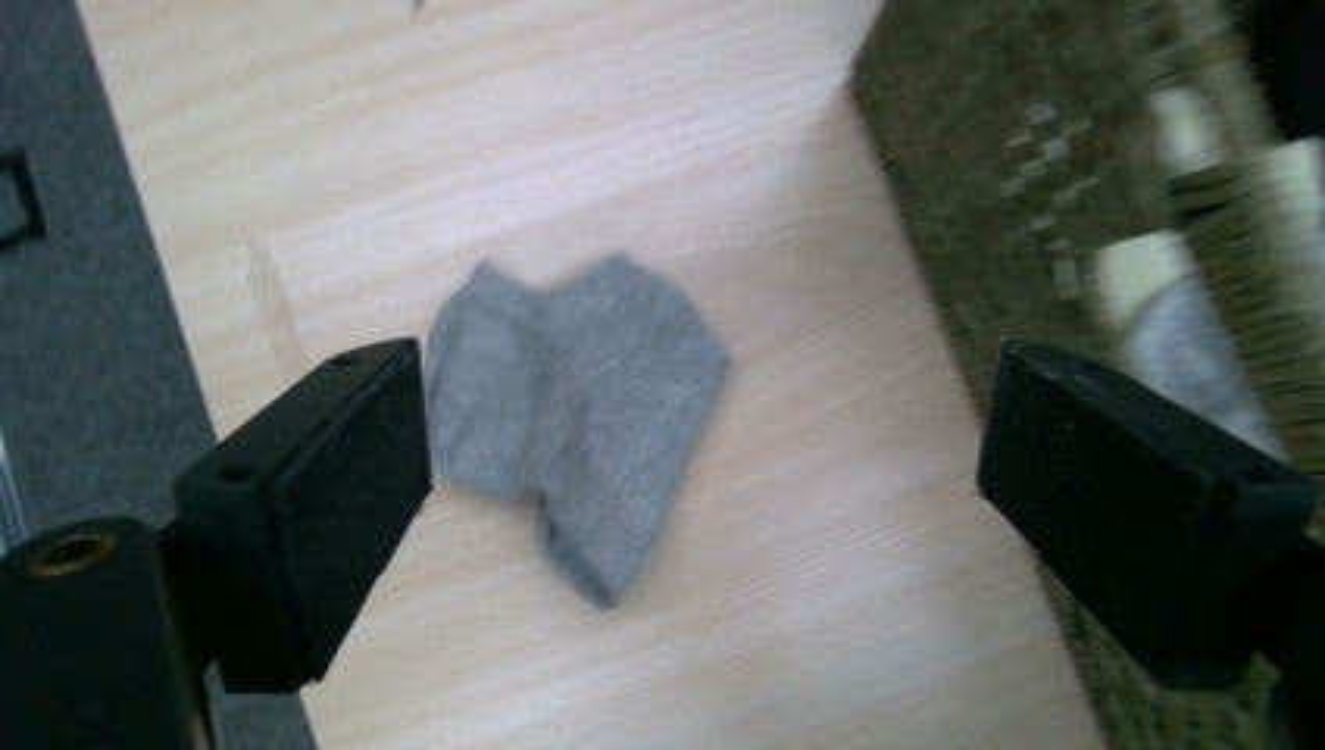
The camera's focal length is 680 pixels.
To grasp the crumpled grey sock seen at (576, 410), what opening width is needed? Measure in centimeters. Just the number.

9.2

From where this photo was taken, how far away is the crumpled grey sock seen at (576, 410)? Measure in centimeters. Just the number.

21.1

